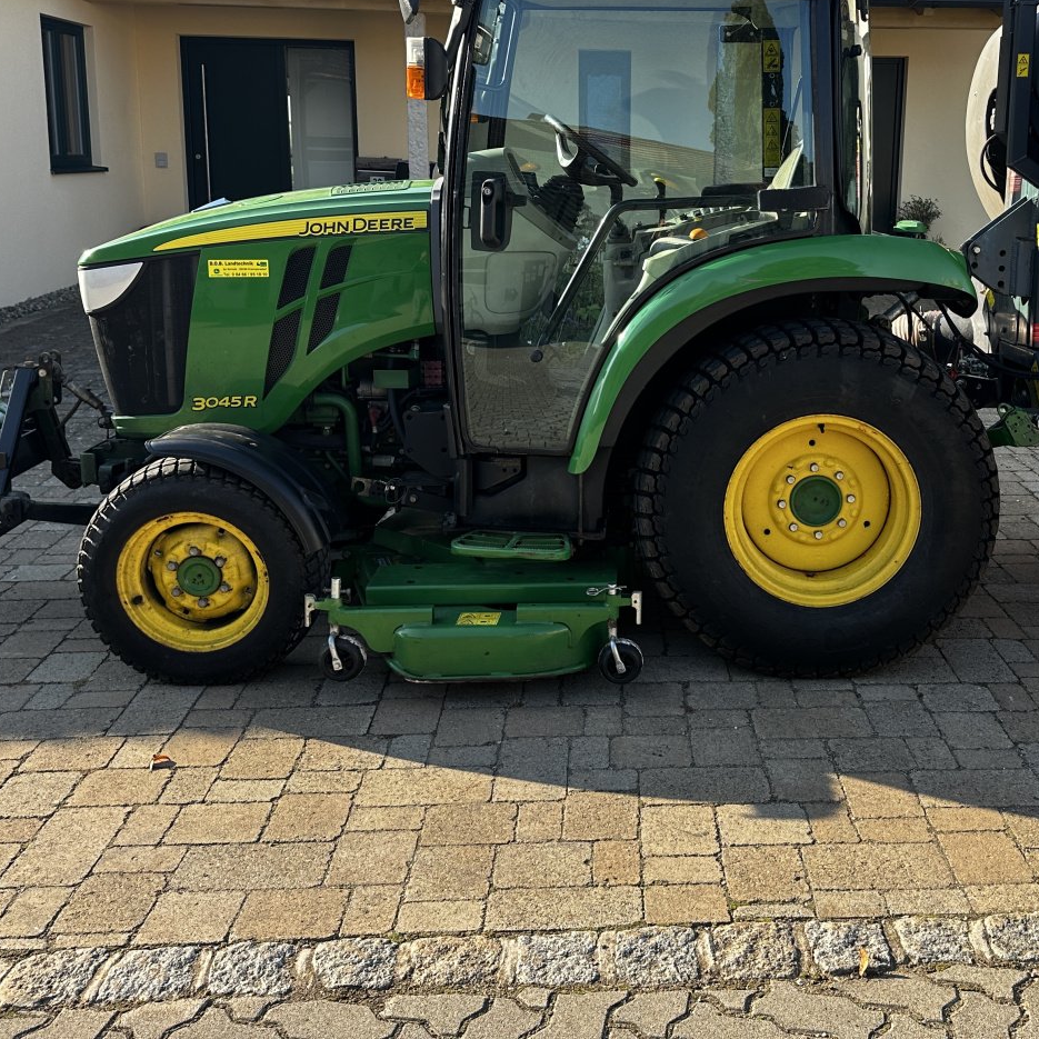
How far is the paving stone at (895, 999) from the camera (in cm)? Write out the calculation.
Edge pixels: (834, 983), (946, 1019)
Real size ≈ 23.9 cm
Size in pixels = √((946 − 834)² + (1019 − 983)²) = 118 px
Focal length ≈ 1250 px
Distance = focal length × real size ÷ size in pixels = 1250 × 23.9 ÷ 118 = 253.2 cm
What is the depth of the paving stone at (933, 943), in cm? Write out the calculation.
Edge pixels: (899, 940), (969, 940)
Real size ≈ 15.0 cm
Size in pixels = 969 − 899 = 70 px
Distance = focal length × real size ÷ size in pixels = 1250 × 15.0 ÷ 70 = 267.9 cm
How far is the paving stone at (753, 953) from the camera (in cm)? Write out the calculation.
Edge pixels: (711, 954), (798, 948)
Real size ≈ 18.3 cm
Size in pixels = √((798 − 711)² + (954 − 948)²) = 87 px
Distance = focal length × real size ÷ size in pixels = 1250 × 18.3 ÷ 87 = 262.9 cm
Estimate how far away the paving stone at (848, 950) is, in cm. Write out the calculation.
Edge pixels: (808, 947), (890, 947)
Real size ≈ 17.3 cm
Size in pixels = 890 − 808 = 82 px
Distance = focal length × real size ÷ size in pixels = 1250 × 17.3 ÷ 82 = 263.7 cm
